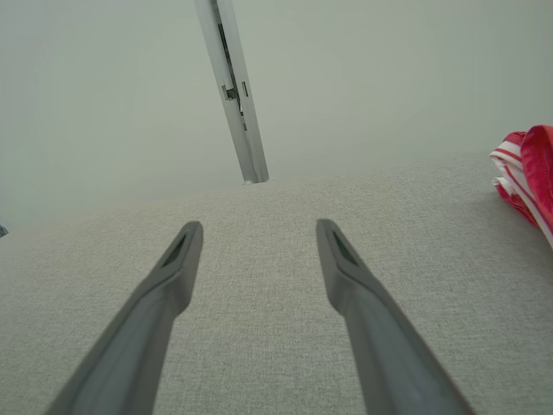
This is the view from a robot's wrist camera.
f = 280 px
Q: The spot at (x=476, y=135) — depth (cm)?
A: It's 72.6 cm away.
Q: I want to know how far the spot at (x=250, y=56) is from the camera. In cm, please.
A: The spot at (x=250, y=56) sits about 65.7 cm away.
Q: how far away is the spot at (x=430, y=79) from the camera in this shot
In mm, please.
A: Roughly 667 mm.
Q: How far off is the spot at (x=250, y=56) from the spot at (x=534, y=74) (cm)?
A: I'd say 63.6 cm.
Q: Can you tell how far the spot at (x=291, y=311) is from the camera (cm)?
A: Approximately 23.6 cm.
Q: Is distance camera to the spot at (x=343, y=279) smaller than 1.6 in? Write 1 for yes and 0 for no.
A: 0
